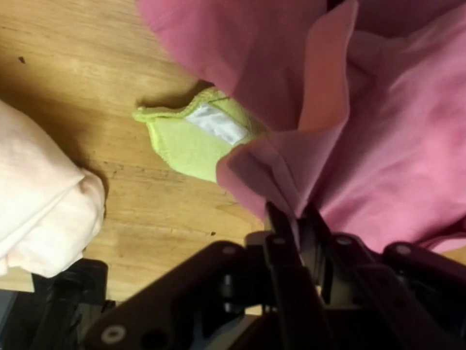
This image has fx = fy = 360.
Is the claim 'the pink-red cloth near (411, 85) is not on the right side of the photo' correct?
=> no
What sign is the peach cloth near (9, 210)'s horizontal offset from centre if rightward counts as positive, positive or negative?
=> negative
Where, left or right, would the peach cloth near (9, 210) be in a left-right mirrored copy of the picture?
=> right
